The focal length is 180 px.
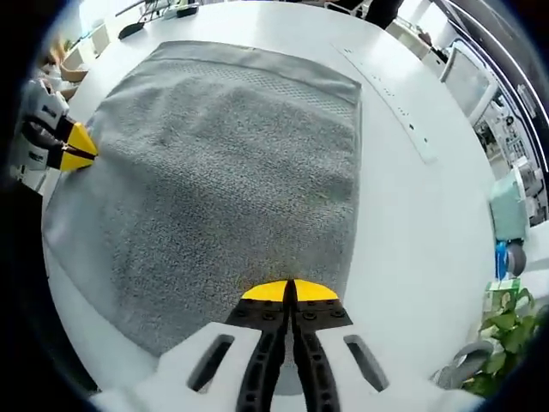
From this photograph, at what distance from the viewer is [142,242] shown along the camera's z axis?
101 millimetres

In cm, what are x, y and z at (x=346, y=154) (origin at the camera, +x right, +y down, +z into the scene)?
(5.7, -4.0, 15.5)

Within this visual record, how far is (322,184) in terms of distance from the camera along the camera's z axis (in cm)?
13.9

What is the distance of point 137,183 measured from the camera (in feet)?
0.36

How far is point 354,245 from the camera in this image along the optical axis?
13.5 cm

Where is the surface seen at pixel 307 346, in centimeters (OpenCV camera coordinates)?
(0.9, 5.5, 5.2)

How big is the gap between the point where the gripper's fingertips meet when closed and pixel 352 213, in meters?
0.06

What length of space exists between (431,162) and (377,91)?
137 millimetres

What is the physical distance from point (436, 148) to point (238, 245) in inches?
12.66

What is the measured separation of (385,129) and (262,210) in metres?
0.18

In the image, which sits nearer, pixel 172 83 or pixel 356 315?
pixel 356 315

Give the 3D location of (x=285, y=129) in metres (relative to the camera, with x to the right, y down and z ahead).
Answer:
(0.001, -0.061, 0.150)

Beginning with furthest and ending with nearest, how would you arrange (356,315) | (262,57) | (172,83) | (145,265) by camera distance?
1. (262,57)
2. (172,83)
3. (356,315)
4. (145,265)

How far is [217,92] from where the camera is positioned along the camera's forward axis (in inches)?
5.94

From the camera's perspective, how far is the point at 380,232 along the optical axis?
0.475ft

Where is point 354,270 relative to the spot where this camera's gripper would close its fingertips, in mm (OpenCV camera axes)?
(45, 1, 2)

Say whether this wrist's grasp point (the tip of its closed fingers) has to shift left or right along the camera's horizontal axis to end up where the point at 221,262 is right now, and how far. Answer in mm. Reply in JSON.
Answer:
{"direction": "left", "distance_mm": 52}

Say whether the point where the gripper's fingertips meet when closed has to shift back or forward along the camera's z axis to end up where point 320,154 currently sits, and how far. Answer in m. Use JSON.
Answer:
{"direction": "forward", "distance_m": 0.020}

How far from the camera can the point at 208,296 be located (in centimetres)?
10.1

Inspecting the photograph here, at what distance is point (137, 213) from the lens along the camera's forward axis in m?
0.11

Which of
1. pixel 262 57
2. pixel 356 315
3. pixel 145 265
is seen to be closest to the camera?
pixel 145 265

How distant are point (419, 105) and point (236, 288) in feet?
1.36

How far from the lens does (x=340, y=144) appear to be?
156 mm

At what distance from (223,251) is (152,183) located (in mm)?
78

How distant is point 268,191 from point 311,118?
87 millimetres

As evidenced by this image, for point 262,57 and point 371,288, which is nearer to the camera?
point 371,288
